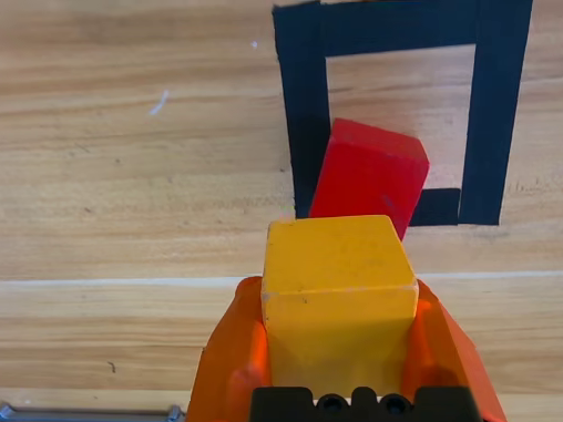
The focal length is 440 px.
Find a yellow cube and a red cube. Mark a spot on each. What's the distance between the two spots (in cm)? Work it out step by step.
Yellow cube: pixel (339, 284), depth ≈ 11.5 cm
Red cube: pixel (369, 177), depth ≈ 17.2 cm
Difference in the image plane ≈ 4.3 cm
Depth difference = 17.2 - 11.5 = 5.7 cm
Straight-line distance = √(difference in the image plane² + depth difference²) = √(4.3² + 5.7²) = 7.1 cm
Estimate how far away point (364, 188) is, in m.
0.174
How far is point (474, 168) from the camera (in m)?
0.203
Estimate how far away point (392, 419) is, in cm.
7.7
